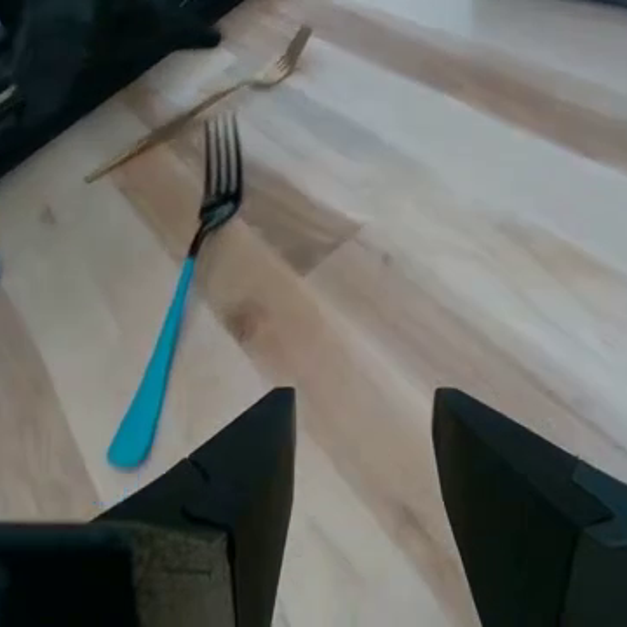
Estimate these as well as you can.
Which side edge of the image does the turquoise handle at pixel (133, 441) fail to be nearer to than the gold fork at pixel (276, 72), left or right?
A) left B) right
B) right
First claim: the turquoise handle at pixel (133, 441) is nearer the camera than the gold fork at pixel (276, 72). Second claim: the gold fork at pixel (276, 72) is nearer the camera than the turquoise handle at pixel (133, 441). Which is false, the first claim or the second claim?
A) the first claim B) the second claim
B) the second claim
When listing objects in order starting from the image's left edge, does the turquoise handle at pixel (133, 441) come after or before the gripper?
A) before B) after
A) before
Were both items moved onto the same ray from the camera without changing their distances, which would be the occluder, the turquoise handle at pixel (133, 441) or the gold fork at pixel (276, 72)?
A) the gold fork B) the turquoise handle
B) the turquoise handle
If someone viewed this photo upside down, would the turquoise handle at pixel (133, 441) look lower than the gold fork at pixel (276, 72) to them?
A) yes B) no
B) no
